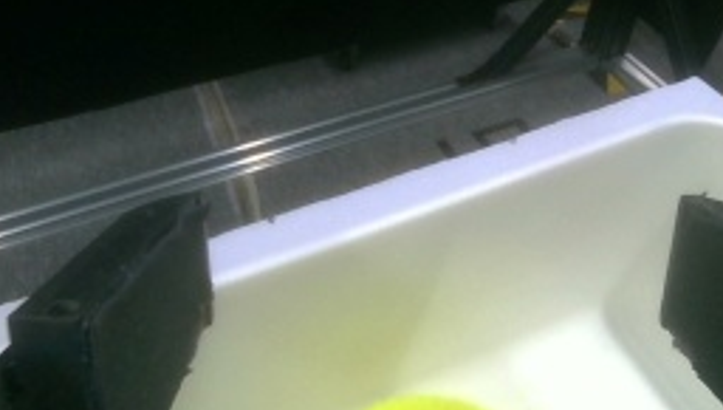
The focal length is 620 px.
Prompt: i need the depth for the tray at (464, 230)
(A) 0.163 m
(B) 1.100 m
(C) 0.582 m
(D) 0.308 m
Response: A

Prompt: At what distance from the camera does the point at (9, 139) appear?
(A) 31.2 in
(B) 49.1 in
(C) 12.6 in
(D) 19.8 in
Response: B

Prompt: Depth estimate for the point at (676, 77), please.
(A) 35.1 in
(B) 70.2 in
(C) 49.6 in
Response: C

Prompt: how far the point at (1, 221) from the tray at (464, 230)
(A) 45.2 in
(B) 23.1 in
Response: A

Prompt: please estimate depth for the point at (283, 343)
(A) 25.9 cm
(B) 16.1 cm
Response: B

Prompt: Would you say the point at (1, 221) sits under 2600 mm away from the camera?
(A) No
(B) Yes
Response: B

